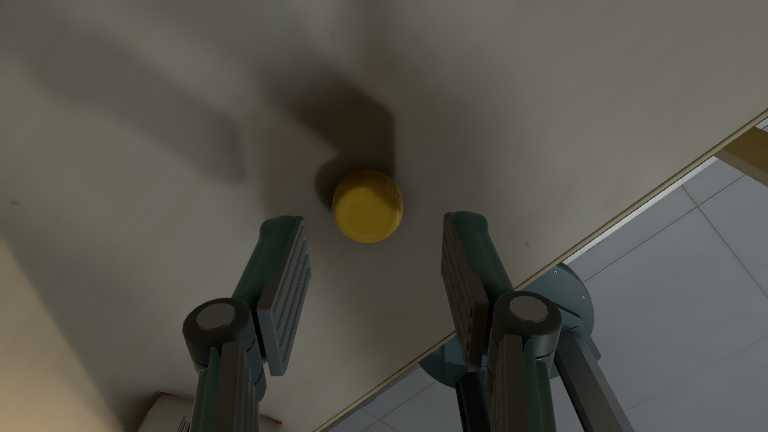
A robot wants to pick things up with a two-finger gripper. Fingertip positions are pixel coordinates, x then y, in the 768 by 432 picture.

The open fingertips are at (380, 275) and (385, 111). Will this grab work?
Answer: Yes

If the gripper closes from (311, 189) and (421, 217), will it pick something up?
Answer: Yes

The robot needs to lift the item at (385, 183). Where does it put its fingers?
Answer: [[306, 199], [430, 204]]

